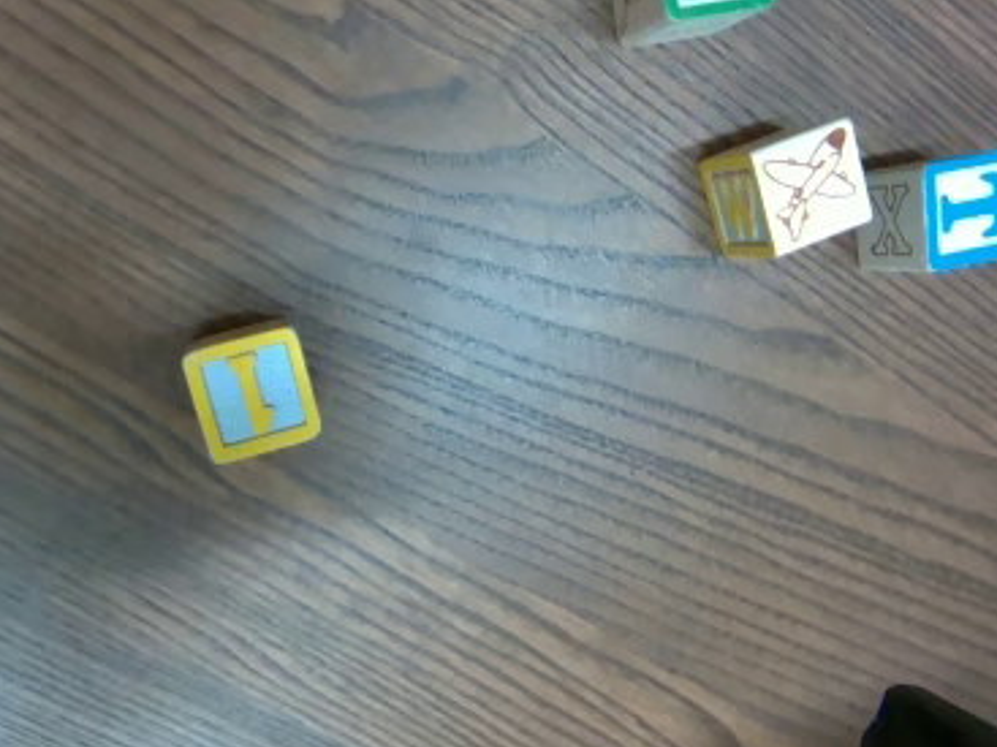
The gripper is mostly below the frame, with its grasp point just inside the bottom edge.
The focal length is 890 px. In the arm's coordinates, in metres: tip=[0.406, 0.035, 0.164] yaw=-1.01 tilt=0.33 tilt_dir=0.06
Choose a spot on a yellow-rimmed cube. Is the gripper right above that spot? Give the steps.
Yellow-rimmed cube: pixel (245, 370)
Spot straight below the gripper: (295, 444)
Gap right in the image ≈ -0.014 m
Gap up in the image ≈ 0.025 m
Image right, in the arm's axes = (cos(yaw), sin(yaw)) = (cos(-1.01), sin(-1.01)) = (0.532, -0.847)
Image up, in the arm's axes = (-sin(yaw), cos(yaw)) = (0.847, 0.532)
Move = gap right × image right + gap up × image up = -0.014 × (0.532, -0.847) + 0.025 × (0.847, 0.532) = (0.014, 0.025) m
New position = tip + move = (0.406, 0.035) + (0.014, 0.025) = (0.420, 0.060) m
Distance to move = √(0.014² + 0.025²) = 0.029 m
Lined up (within 0.02 m)? 0.029 ≥ 0.02, so no
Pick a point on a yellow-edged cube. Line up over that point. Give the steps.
Yellow-edged cube: pixel (783, 186)
Spot straight below the gripper: (295, 444)
Gap right in the image ≈ 0.130 m
Gap up in the image ≈ 0.074 m
Image right, in the arm's axes = (cos(yaw), sin(yaw)) = (cos(-1.01), sin(-1.01)) = (0.532, -0.847)
Image up, in the arm's axes = (-sin(yaw), cos(yaw)) = (0.847, 0.532)
Move = gap right × image right + gap up × image up = 0.130 × (0.532, -0.847) + 0.074 × (0.847, 0.532) = (0.132, -0.071) m
New position = tip + move = (0.406, 0.035) + (0.132, -0.071) = (0.538, -0.036) m
Distance to move = √(0.132² + (-0.071)²) = 0.150 m
Lined up before moving (within 0.02 m)? 0.150 ≥ 0.02, so no
